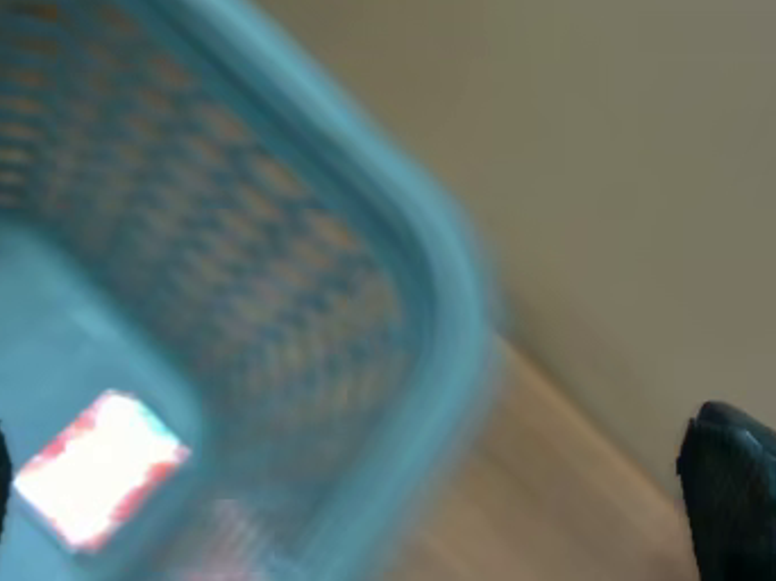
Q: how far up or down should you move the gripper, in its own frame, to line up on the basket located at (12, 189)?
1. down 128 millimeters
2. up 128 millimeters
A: 1
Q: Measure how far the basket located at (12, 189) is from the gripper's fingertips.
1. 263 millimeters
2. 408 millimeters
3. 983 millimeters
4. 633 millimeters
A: 2
